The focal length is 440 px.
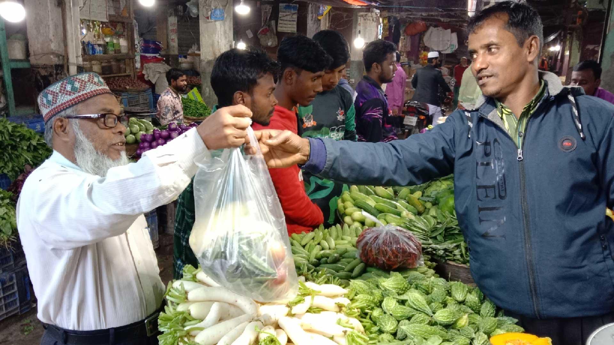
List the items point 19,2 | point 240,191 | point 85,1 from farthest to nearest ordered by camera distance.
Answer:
point 85,1 → point 19,2 → point 240,191

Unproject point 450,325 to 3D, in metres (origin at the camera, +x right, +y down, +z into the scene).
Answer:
(0.62, 0.66, 1.92)

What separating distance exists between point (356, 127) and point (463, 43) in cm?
1838

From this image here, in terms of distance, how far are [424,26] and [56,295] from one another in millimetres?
19502

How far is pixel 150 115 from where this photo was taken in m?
6.89

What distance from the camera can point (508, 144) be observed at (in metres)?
1.80

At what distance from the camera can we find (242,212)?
5.44ft

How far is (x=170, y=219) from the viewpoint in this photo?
5.86 meters

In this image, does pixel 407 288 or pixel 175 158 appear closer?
pixel 175 158

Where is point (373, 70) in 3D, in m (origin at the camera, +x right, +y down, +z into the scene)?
(0.82, -1.25, 5.45)

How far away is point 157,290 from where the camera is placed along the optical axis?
83.0 inches

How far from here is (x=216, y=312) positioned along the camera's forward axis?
67.6 inches

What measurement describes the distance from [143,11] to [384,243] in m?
13.0

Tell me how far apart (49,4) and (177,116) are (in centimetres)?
222

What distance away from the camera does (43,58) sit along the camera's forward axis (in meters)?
5.95

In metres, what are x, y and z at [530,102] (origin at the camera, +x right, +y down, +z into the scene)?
(0.92, -0.29, 1.83)

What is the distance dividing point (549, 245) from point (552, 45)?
2166cm

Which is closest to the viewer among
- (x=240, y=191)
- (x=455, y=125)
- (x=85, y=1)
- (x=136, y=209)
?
(x=136, y=209)

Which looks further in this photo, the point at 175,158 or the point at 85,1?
the point at 85,1

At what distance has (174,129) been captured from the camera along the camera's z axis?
5.62 meters

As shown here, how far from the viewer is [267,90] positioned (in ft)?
8.64

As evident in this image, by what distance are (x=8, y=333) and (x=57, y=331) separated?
2.81 metres

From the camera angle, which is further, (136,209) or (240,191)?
(240,191)
